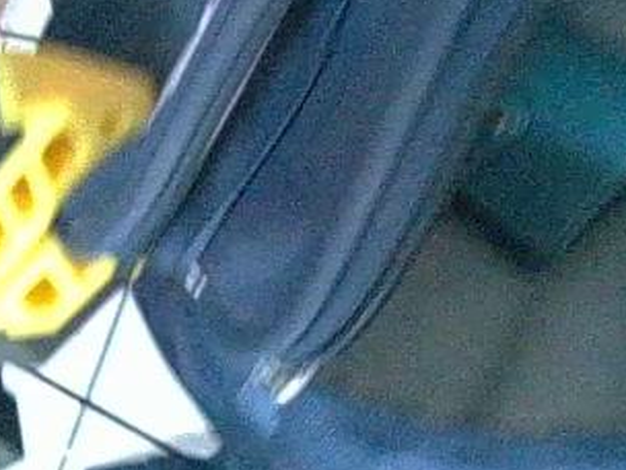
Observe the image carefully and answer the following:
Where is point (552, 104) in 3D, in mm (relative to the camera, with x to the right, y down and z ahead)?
(77, -42, 261)

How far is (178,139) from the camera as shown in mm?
168

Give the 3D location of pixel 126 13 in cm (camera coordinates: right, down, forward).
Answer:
(-5.4, -6.4, 23.3)

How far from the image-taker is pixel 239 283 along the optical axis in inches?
6.95

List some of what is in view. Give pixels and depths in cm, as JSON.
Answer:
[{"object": "dark teal case", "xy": [571, 137], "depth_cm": 25.7}]

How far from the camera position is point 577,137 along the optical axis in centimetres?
25.6

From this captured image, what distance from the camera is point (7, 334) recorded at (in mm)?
190

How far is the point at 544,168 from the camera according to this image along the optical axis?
258 mm

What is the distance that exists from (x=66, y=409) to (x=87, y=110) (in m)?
0.32

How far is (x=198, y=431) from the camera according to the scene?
0.41 meters

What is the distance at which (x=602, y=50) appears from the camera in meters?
0.26

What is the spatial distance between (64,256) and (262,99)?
0.193 ft

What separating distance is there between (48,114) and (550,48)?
0.550 feet

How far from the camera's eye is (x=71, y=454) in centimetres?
44.9

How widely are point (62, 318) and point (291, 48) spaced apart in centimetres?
8.6
